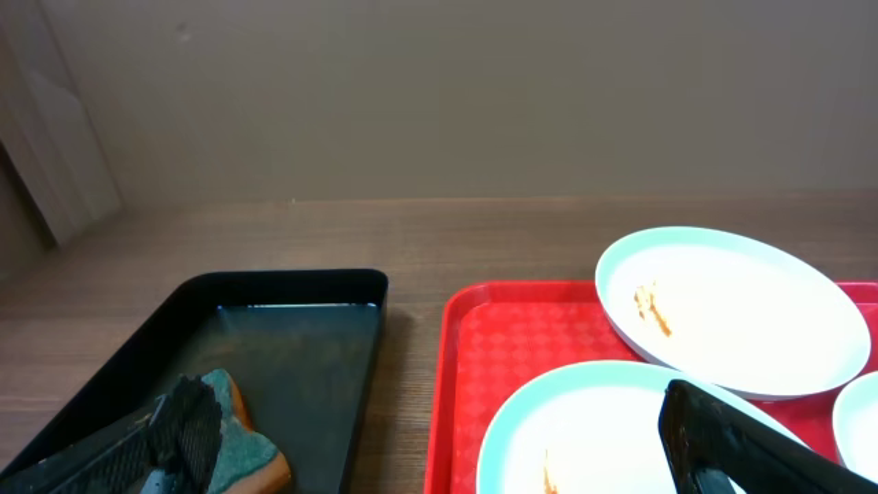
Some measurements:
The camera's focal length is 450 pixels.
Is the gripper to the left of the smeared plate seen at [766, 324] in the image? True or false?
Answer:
true
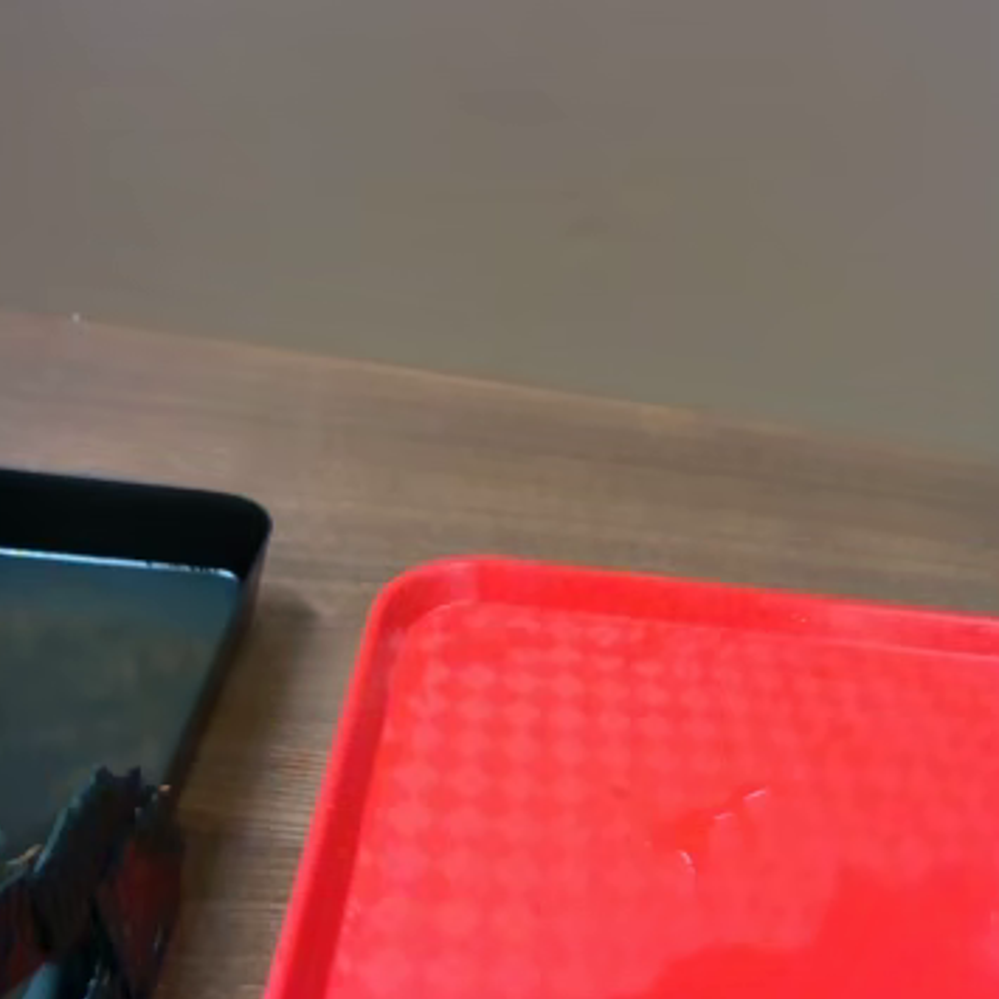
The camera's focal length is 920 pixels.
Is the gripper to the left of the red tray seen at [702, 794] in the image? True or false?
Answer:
true
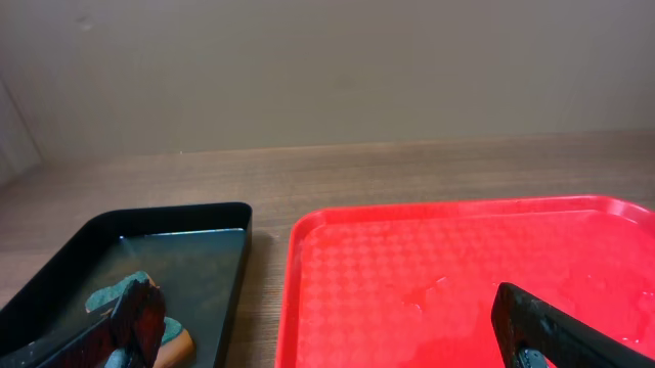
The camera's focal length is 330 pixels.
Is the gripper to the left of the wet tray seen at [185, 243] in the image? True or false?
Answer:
false
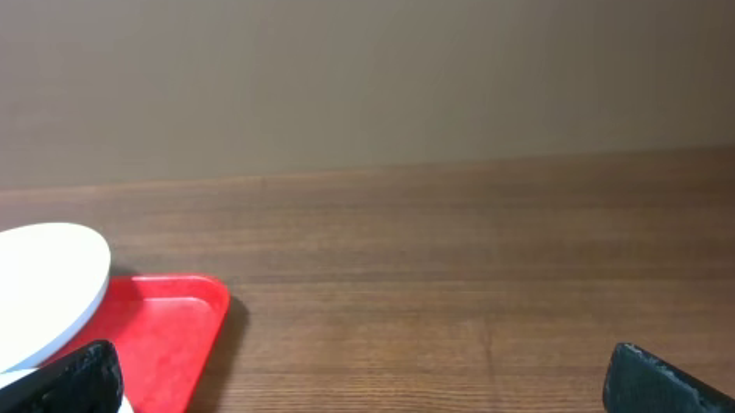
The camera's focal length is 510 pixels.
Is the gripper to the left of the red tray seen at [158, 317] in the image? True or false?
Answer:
false
